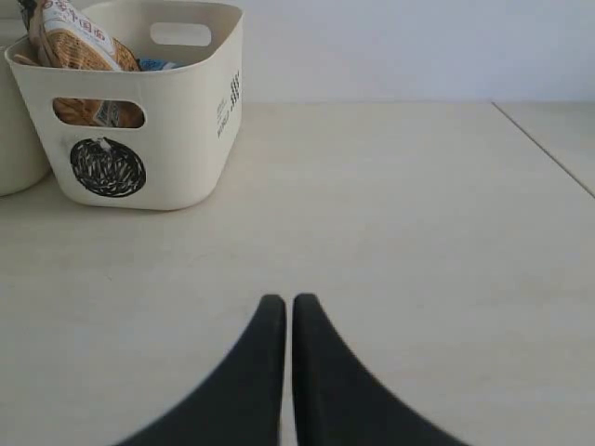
(1) Can you measure the spot at pixel (56, 413) to the circle-marked bin seen at (186, 139)? [centimeters] No need to be exact. Say it as you would aloud.
Solution: twenty-three centimetres
(2) Estimate the camera's range to the spot at pixel (56, 413). [centimeters] No need to be exact. Say it as you would aloud.
Solution: twenty-eight centimetres
(3) Where along the depth axis is the circle-marked bin seen at (186, 139), counting from the camera? [centimeters] No need to be exact. Say it as you would aloud.
Solution: forty-one centimetres
(4) The spot at pixel (584, 254) or the spot at pixel (453, 310): which one is nearer the camera?
Solution: the spot at pixel (453, 310)
(5) Find the distance between the spot at pixel (491, 241) and the camera. [centimeters] No need to be exact. Say it as you would aloud.
Solution: forty-two centimetres
